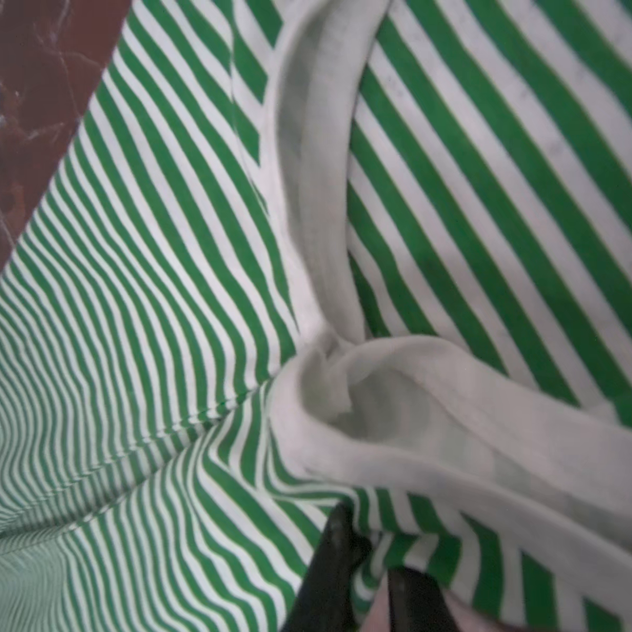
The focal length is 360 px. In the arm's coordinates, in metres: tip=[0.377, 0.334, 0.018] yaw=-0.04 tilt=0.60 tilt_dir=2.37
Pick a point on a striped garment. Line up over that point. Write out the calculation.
Striped garment: pixel (615, 209)
Going straight down, the gripper lands at: (376, 501)
Error right in the picture ≈ 0.053 m
Error up in the picture ≈ 0.072 m
Picture right, in the arm's axes = (cos(yaw), sin(yaw)) = (cos(-0.04), sin(-0.04)) = (0.999, -0.040)
Picture up, in the arm's axes = (-sin(yaw), cos(yaw)) = (0.040, 0.999)
Move = error right × picture right + error up × picture up = 0.053 × (0.999, -0.040) + 0.072 × (0.040, 0.999) = (0.056, 0.070) m
Target = tip + move = (0.377, 0.334) + (0.056, 0.070) = (0.433, 0.404) m
Length of the move = √(0.056² + 0.070²) = 0.090 m
Lined up to begin with (within 0.02 m)? 0.090 ≥ 0.02, so no
